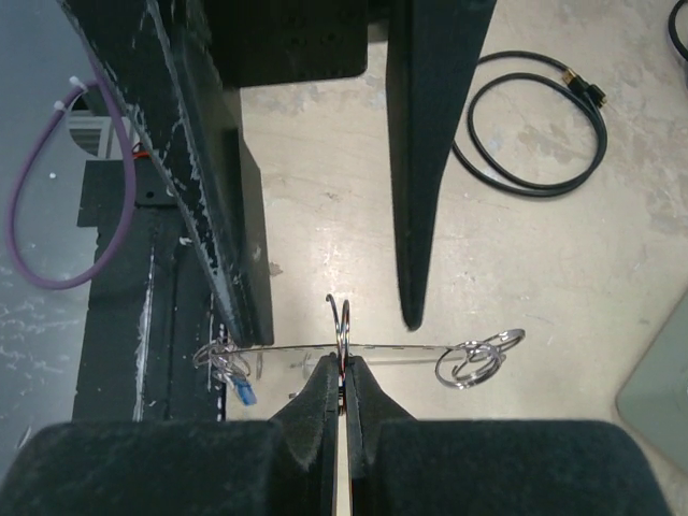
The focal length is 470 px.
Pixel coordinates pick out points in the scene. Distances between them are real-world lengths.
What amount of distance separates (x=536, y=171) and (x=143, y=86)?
0.44 metres

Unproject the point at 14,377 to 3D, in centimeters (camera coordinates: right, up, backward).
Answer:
(-25.3, -9.2, -35.6)

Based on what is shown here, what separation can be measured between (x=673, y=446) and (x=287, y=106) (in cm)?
44.2

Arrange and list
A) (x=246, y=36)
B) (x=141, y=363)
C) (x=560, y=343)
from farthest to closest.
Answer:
(x=560, y=343) → (x=141, y=363) → (x=246, y=36)

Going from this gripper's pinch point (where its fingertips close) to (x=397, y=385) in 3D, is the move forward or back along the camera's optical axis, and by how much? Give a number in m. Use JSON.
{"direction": "forward", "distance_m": 0.233}

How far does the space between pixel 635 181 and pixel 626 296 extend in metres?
0.13

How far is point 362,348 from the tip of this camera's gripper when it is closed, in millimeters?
247

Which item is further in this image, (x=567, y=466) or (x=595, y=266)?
(x=595, y=266)

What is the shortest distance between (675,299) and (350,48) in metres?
0.44

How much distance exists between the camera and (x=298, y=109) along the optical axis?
0.47m

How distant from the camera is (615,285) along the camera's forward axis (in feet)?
1.40

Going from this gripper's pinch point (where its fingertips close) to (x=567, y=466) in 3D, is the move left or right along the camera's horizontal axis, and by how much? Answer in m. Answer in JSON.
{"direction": "right", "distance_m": 0.016}

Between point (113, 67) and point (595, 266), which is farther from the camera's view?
point (595, 266)

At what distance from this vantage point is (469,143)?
0.47 m

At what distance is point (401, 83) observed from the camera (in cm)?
9.2

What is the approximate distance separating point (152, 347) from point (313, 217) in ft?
0.57

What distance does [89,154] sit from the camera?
426mm

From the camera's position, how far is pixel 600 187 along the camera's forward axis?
462mm

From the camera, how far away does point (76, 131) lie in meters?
0.43

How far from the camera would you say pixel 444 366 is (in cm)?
38.9

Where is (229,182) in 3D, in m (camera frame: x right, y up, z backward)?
(-0.026, 0.017, -0.106)

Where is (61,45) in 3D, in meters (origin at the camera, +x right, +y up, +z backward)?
(-0.281, 0.212, -0.466)

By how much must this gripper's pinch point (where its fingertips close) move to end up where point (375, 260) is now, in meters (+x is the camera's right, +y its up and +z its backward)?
(0.029, 0.026, -0.271)

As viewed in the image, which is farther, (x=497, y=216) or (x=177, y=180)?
(x=497, y=216)

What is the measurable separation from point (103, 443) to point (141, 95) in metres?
0.07

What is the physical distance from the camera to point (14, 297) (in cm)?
37.8

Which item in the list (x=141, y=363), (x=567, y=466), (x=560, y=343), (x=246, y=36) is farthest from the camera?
(x=560, y=343)
